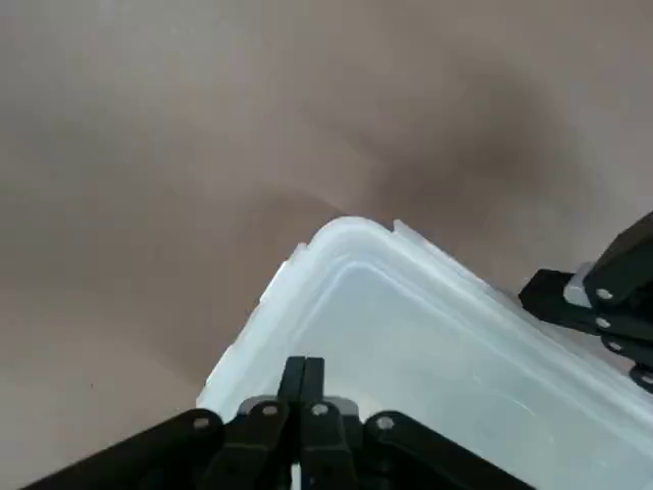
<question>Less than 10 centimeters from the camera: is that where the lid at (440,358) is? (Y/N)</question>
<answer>N.</answer>
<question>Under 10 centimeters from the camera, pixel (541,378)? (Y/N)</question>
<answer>N.</answer>
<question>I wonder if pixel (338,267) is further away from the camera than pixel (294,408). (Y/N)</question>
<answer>Y.</answer>
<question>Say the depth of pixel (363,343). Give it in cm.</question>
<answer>That's 28.3 centimeters.</answer>
